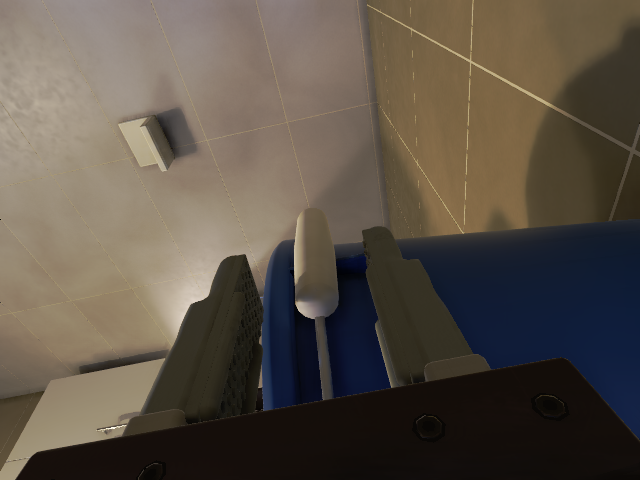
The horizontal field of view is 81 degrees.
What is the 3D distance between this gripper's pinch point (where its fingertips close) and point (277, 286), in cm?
3.6

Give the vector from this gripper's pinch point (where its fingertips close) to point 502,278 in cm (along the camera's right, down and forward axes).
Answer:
(9.2, 0.6, 3.0)

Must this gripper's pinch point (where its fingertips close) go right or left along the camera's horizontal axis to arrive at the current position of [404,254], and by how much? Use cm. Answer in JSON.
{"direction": "right", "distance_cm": 5.1}

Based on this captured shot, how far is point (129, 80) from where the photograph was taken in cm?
123.7

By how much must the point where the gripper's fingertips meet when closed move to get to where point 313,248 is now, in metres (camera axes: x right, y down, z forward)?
(0.001, -0.009, 0.023)

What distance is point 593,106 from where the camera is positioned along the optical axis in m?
0.306

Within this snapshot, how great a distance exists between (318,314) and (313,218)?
2.72 inches

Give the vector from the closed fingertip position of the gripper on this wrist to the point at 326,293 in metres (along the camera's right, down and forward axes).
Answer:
(0.006, 0.009, -0.001)

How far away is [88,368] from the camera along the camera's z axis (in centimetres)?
208.8

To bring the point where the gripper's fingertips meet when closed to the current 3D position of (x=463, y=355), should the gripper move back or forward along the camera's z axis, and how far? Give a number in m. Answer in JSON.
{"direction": "back", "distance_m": 0.074}

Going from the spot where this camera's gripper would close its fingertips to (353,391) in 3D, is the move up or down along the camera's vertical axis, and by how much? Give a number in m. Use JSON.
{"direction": "down", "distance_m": 0.047}

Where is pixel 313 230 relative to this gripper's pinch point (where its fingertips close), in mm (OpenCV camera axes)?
(0, -18, 40)

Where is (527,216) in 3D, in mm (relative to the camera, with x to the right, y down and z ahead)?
(246, -28, 449)

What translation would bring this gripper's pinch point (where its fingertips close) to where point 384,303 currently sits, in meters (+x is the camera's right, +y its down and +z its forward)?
(0.021, 0.004, -0.051)

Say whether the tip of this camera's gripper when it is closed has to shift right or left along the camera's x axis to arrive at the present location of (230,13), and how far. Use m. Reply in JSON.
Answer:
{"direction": "left", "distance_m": 0.268}

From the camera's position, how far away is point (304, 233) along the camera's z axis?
0.192 meters

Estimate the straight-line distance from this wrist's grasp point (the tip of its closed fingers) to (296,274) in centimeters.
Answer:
1.6

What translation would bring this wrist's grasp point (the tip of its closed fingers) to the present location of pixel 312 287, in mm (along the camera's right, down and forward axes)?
(1, 6, -2)
